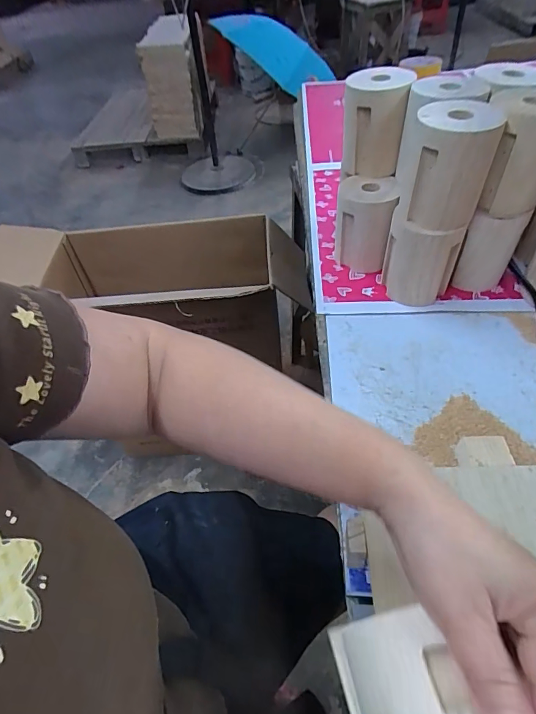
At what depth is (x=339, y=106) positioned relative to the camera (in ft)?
3.536

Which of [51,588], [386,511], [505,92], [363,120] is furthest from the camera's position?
[363,120]

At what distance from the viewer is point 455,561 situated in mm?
194

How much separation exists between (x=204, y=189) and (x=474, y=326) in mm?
2151

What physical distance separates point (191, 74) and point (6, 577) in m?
2.544

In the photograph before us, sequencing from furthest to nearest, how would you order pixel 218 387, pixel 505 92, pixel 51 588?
pixel 505 92, pixel 218 387, pixel 51 588

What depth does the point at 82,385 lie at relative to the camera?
226 mm

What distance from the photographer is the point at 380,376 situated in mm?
459

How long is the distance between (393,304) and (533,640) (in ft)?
1.288

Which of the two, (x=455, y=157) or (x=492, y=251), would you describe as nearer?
(x=455, y=157)

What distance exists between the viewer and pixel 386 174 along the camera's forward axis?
55.3 cm

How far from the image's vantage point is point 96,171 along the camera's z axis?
250.7cm

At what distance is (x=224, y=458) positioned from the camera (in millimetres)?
266

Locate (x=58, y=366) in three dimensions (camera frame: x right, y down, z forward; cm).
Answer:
(-10.9, 0.5, 21.4)

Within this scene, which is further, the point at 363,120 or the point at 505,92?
the point at 363,120

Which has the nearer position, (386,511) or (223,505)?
(386,511)

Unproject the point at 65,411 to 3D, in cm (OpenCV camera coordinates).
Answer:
(-11.0, 3.0, 22.4)

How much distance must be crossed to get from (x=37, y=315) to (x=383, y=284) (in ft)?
1.425

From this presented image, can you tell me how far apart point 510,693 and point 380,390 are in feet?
0.954

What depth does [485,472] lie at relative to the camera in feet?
1.150

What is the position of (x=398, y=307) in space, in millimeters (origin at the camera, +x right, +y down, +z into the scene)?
(162, -62, 528)

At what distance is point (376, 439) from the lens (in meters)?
0.232

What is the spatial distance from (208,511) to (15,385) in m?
0.351
